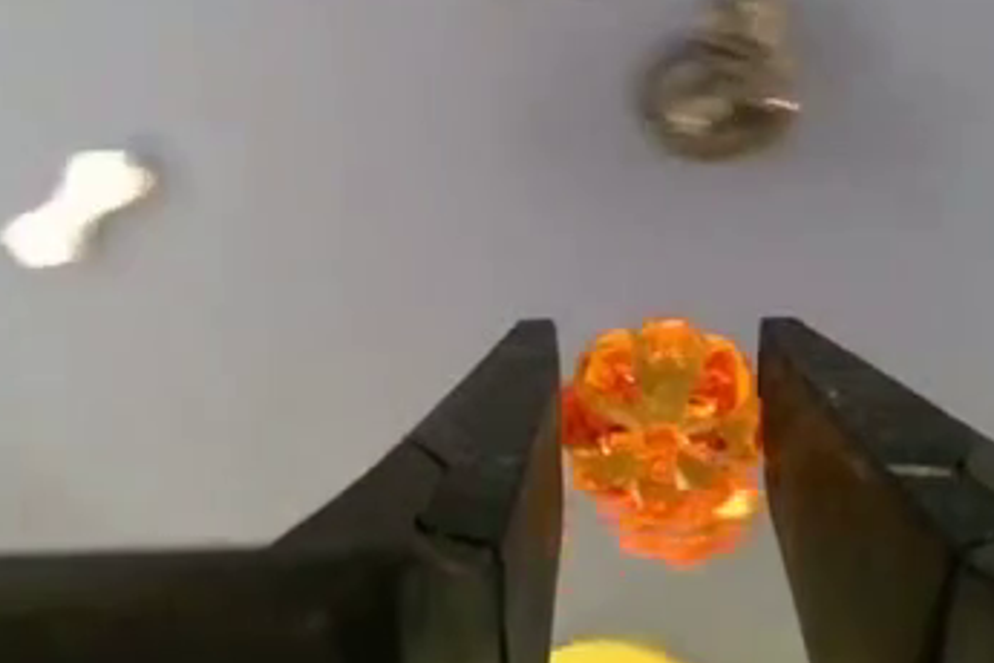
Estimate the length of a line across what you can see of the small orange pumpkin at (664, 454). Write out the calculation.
Actual size ≈ 2.8 cm
Endpoints: (652, 322), (674, 563)
Size in the image = sqrt((674 - 652)^2 + (563 - 322)^2) = 242 px
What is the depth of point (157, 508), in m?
0.176
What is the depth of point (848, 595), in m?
0.079
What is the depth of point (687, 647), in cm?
16.2
